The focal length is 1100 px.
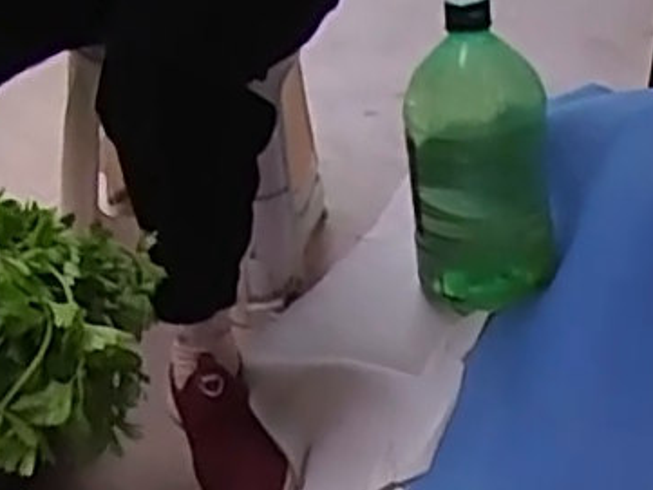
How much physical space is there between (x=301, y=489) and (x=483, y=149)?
1.457ft

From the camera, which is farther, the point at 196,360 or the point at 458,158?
the point at 458,158

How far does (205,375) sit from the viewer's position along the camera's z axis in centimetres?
105.1

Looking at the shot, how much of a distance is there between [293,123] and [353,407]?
0.385 m

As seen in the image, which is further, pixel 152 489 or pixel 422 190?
pixel 422 190

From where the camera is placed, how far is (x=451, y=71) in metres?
1.214

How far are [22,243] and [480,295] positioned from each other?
2.156 feet

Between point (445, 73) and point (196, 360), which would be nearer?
point (196, 360)

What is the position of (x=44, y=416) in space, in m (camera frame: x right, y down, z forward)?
(-0.199, 0.121, 0.781)

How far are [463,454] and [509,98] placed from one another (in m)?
0.497

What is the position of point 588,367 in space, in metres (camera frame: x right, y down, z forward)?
(0.334, 0.156, 1.398)

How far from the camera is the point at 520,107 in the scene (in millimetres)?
1234

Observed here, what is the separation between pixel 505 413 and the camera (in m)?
1.432

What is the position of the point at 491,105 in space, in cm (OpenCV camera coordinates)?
(18.4, -15.6, 123.3)

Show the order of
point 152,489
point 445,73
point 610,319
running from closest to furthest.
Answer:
point 152,489 → point 445,73 → point 610,319

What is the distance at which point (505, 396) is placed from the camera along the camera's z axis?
141.9 cm

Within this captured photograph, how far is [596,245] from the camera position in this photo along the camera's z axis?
1286 mm

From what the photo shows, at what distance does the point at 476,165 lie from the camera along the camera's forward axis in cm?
124.8

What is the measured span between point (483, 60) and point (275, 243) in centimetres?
32.2

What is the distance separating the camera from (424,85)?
48.45 inches

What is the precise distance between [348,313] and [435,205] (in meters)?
0.161

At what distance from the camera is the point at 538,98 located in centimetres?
124.7

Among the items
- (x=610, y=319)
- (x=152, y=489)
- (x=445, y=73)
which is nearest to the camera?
(x=152, y=489)
